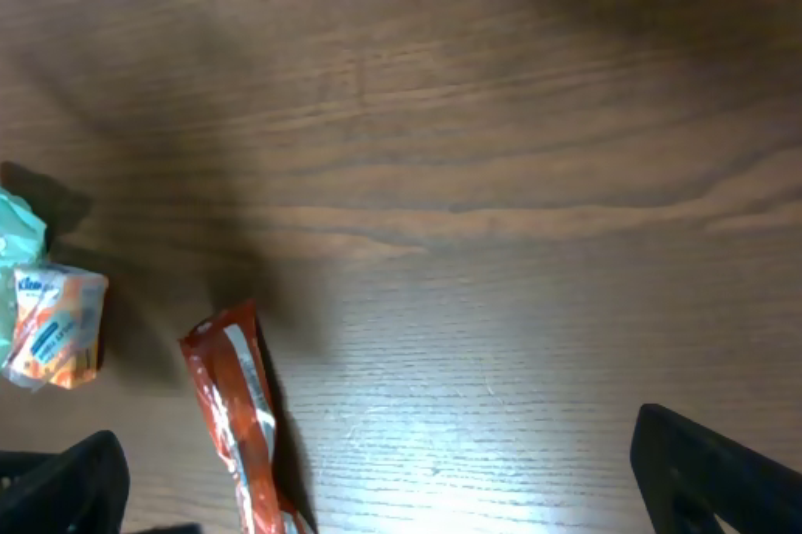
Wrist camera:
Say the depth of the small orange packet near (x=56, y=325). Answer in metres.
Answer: Around 0.311 metres.
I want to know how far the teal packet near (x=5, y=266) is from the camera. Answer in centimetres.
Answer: Somewhere near 31.2 centimetres.
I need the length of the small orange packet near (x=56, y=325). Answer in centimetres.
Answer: That's around 7.6 centimetres.
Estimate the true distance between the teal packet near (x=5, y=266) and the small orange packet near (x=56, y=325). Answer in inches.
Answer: Close to 1.9 inches.
